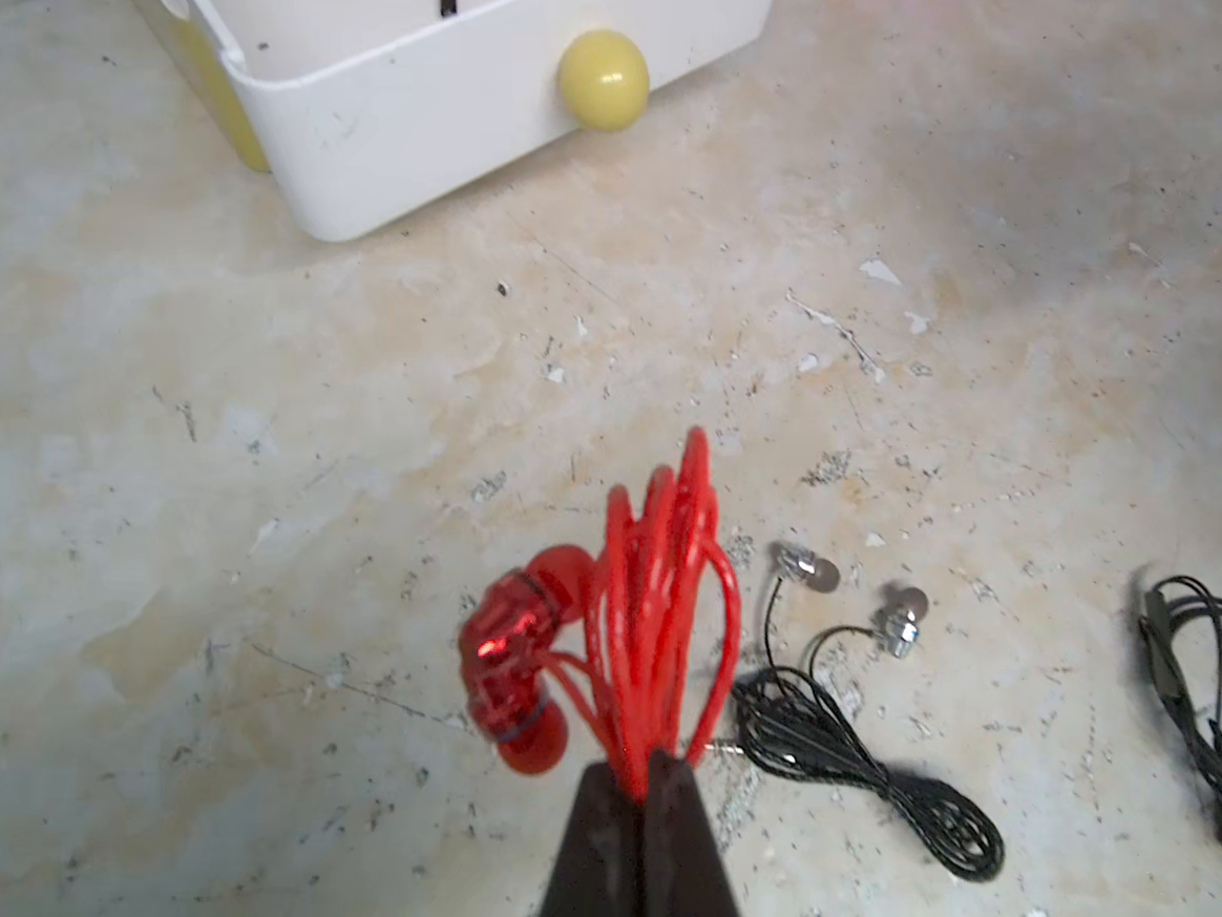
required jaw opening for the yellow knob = 0.030 m.
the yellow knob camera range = 0.224 m.
